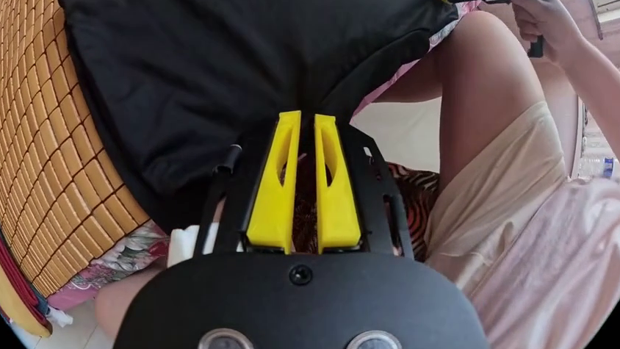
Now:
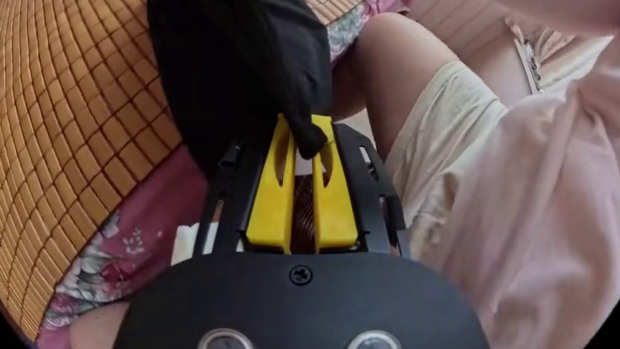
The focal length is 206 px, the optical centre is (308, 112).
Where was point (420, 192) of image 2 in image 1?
[475, 225]
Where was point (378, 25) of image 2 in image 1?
[481, 27]
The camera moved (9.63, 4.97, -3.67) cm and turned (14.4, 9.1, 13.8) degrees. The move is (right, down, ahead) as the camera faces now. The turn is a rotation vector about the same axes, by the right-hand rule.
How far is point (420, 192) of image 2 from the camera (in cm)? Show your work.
Same point in image 1: (475, 225)
Lens distortion: too large to triangulate
Depth ≈ 25.6 cm
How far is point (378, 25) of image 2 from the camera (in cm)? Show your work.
Same point in image 1: (481, 27)
Lens distortion: too large to triangulate
Depth ≈ 47.9 cm
